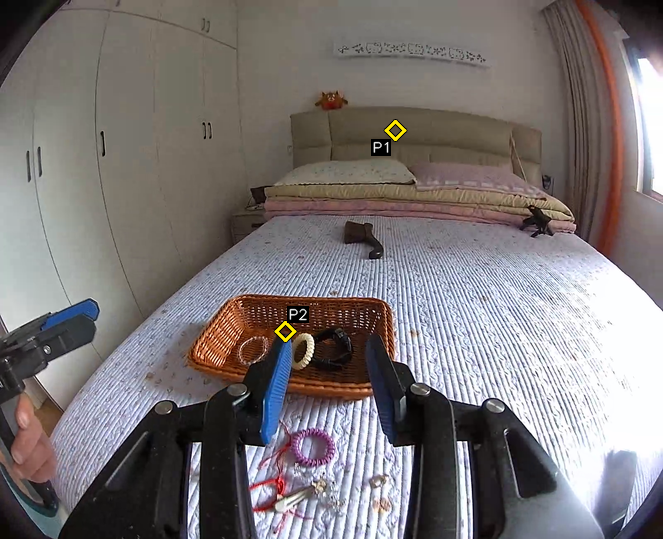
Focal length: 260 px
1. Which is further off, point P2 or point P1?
point P1
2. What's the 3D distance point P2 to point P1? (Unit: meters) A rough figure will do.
1.54m
